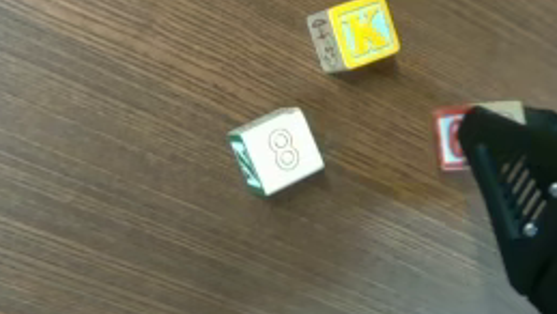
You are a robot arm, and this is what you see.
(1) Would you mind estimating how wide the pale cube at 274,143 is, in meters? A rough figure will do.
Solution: about 0.03 m
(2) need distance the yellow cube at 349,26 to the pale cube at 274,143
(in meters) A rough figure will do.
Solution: about 0.06 m
